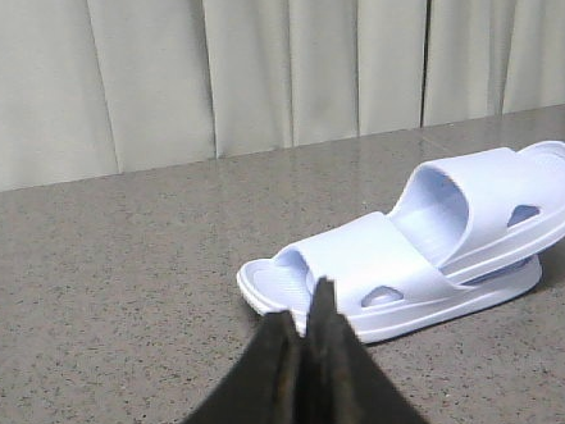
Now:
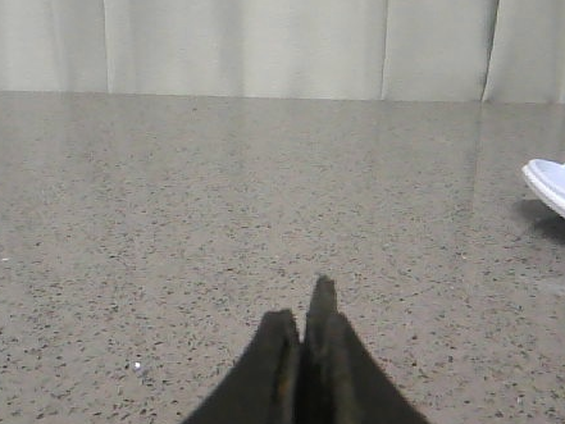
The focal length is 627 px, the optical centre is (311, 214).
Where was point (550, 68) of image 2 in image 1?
[269, 118]
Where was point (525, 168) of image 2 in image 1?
[238, 274]
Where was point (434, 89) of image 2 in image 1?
[169, 153]
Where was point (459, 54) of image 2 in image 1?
[185, 119]
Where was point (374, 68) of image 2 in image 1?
[105, 144]
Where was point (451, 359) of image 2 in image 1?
out of view
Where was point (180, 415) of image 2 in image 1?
out of view
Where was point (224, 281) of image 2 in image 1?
out of view
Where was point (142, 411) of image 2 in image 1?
out of view
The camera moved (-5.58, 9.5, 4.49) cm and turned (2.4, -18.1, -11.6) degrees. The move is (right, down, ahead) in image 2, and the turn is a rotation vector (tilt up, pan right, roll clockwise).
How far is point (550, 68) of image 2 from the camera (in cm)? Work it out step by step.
In image 1: (269, 118)
Lens distortion: small
Corrected for the turn = (269, 118) rotated by (-2.4, 18.1, 11.6) degrees = (487, 156)
Shift in y = 156 − 68 = 88 px
Pixels from centre = 156 − 214 = -58 px
Depth = (focal length × move down − pixels from centre × move ahead) ÷ shift = (627 × 9.5 − (-58) × 4.49) ÷ 88 = (5956.5 − (-260.42)) ÷ 88 = 6216.92 ÷ 88 = 70.6 cm
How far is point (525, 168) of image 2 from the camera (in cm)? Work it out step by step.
In image 1: (238, 274)
Lens distortion: small
Corrected for the turn = (238, 274) rotated by (-2.4, 18.1, 11.6) degrees = (423, 306)
Shift in y = 306 − 168 = 138 px
Pixels from centre = 306 − 214 = 92 px
Depth = (focal length × move down − pixels from centre × move ahead) ÷ shift = (627 × 9.5 − 92 × 4.49) ÷ 138 = (5956.5 − 413.08) ÷ 138 = 5543.42 ÷ 138 = 40.2 cm
